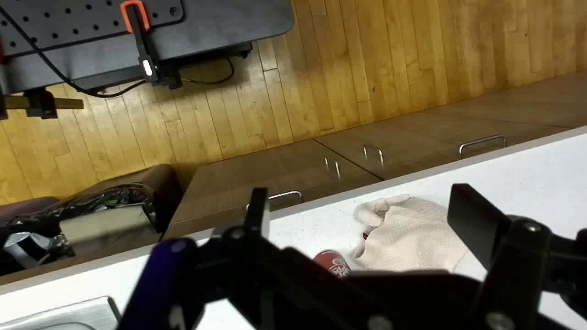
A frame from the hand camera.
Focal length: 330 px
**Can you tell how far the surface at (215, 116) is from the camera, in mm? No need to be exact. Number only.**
1313

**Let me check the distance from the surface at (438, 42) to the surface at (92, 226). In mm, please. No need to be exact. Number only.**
1404

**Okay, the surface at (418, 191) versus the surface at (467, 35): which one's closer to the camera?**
surface at (418, 191)

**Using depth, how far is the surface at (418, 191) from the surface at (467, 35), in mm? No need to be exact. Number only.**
1176

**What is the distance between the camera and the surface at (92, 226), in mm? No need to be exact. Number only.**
859

